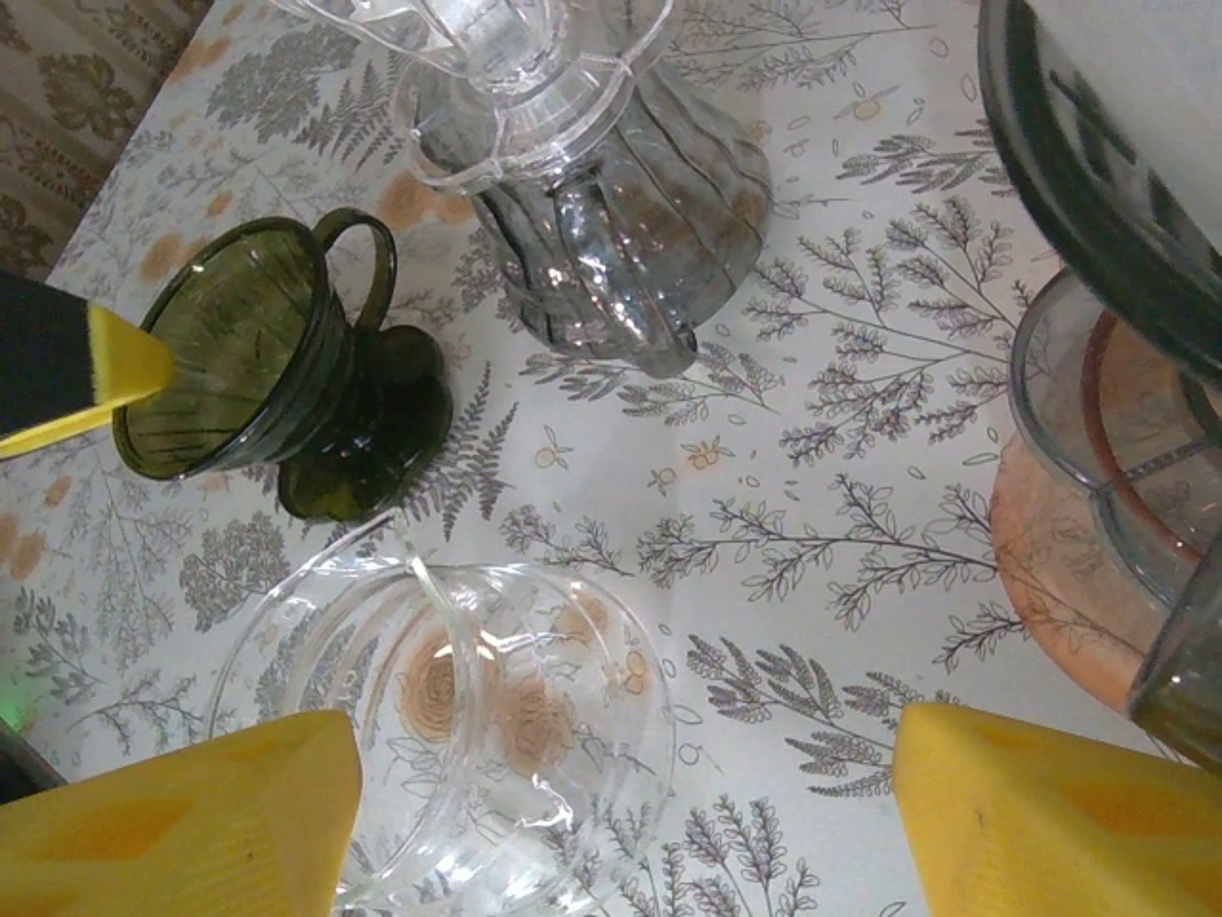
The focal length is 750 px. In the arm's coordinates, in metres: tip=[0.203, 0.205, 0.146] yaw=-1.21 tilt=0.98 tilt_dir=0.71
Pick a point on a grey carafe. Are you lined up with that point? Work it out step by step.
Grey carafe: at (611, 230)
Spot straight below the gripper: (843, 782)
Error right in the picture ≈ -0.025 m
Error up in the picture ≈ 0.135 m
Picture right, in the arm's axes = (cos(yaw), sin(yaw)) = (cos(-1.21), sin(-1.21)) = (0.353, -0.936)
Picture up, in the arm's axes = (-sin(yaw), cos(yaw)) = (0.936, 0.353)
Move = error right × picture right + error up × picture up = -0.025 × (0.353, -0.936) + 0.135 × (0.936, 0.353) = (0.118, 0.071) m
Goal = tip + move = (0.203, 0.205) + (0.118, 0.071) = (0.321, 0.276) m
Distance to move = √(0.118² + 0.071²) = 0.138 m
Lined up (within 0.02 m)? 0.138 ≥ 0.02, so no
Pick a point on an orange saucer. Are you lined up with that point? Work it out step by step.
Orange saucer: at (1070, 554)
Spot straight below the gripper: (843, 782)
Error right in the picture ≈ 0.068 m
Error up in the picture ≈ 0.051 m
Picture right, in the arm's axes = (cos(yaw), sin(yaw)) = (cos(-1.21), sin(-1.21)) = (0.353, -0.936)
Picture up, in the arm's axes = (-sin(yaw), cos(yaw)) = (0.936, 0.353)
Move = error right × picture right + error up × picture up = 0.068 × (0.353, -0.936) + 0.051 × (0.936, 0.353) = (0.072, -0.046) m
Goal = tip + move = (0.203, 0.205) + (0.072, -0.046) = (0.275, 0.159) m
Distance to move = √(0.072² + (-0.046)²) = 0.085 m
Lined up (within 0.02 m)? 0.085 ≥ 0.02, so no
